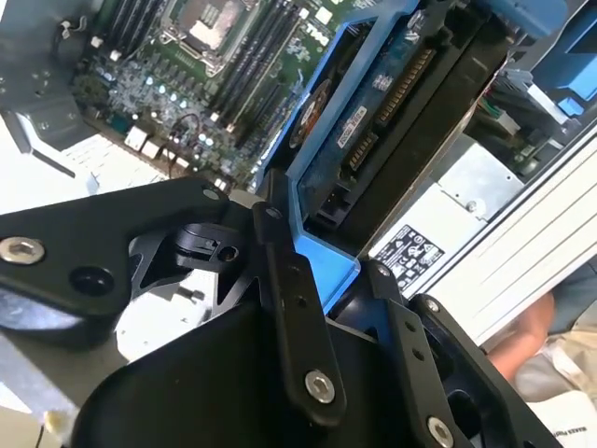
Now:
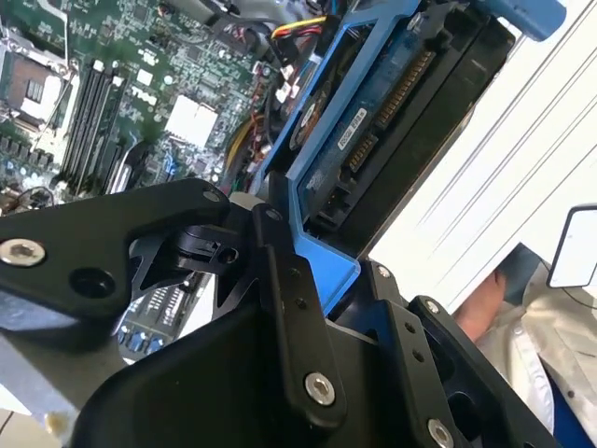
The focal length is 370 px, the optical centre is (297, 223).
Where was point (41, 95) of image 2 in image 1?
[215, 20]
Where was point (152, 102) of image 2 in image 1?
[324, 42]
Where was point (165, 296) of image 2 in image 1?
hidden
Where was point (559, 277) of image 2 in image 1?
out of view
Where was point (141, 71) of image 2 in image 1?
[322, 8]
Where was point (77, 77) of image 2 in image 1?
[258, 4]
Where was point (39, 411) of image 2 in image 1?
on the gripper
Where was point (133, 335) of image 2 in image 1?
hidden
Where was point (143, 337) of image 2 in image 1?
hidden
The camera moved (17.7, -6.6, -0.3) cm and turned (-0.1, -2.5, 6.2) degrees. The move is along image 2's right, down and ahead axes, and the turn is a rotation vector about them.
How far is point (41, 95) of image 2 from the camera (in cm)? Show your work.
Same point in image 1: (215, 20)
Lens distortion: small
Corrected for the turn = (215, 20) rotated by (0.1, 2.5, -6.2) degrees = (210, 30)
Parallax in x = 210 - 41 = 169 px
Pixels from centre = 210 - 297 = -87 px
Depth = (focal length × move right - pixels from centre × move ahead) / parallax = (370 × 17.7 - (-87) × (-0.3)) / 169 = (6549 - 26.1) / 169 = 6522.9 / 169 = 38.6 cm
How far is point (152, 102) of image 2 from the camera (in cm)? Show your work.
Same point in image 1: (324, 42)
Lens distortion: small
Corrected for the turn = (324, 42) rotated by (0.1, 2.5, -6.2) degrees = (320, 38)
Parallax in x = 320 - 152 = 168 px
Pixels from centre = 320 - 297 = 23 px
Depth = (focal length × move right - pixels from centre × move ahead) / parallax = (370 × 17.7 - 23 × (-0.3)) / 168 = (6549 - (-6.9)) / 168 = 6555.9 / 168 = 39.0 cm
